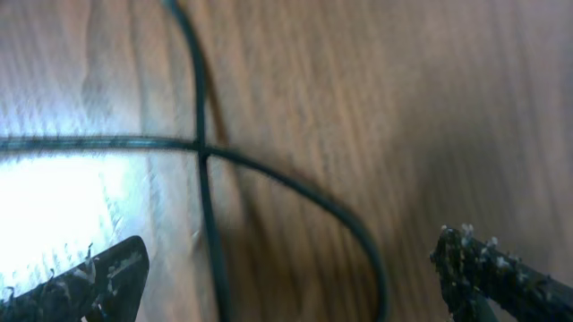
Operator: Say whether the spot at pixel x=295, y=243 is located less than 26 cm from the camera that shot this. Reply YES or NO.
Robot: YES.
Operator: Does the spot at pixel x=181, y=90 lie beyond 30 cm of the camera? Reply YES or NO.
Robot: NO.
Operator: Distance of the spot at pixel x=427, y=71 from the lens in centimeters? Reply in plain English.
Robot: The camera is separated from the spot at pixel x=427, y=71 by 14.1 cm.
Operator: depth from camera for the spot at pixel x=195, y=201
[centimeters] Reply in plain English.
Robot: As far as I can tell, the spot at pixel x=195, y=201 is 12.5 cm from the camera.
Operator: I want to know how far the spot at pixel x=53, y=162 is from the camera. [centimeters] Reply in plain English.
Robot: The depth of the spot at pixel x=53, y=162 is 11.8 cm.
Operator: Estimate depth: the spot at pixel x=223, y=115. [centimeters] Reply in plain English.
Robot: The depth of the spot at pixel x=223, y=115 is 12.8 cm.
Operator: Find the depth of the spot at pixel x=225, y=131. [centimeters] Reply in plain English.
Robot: From where the picture was taken, the spot at pixel x=225, y=131 is about 12.8 cm away.
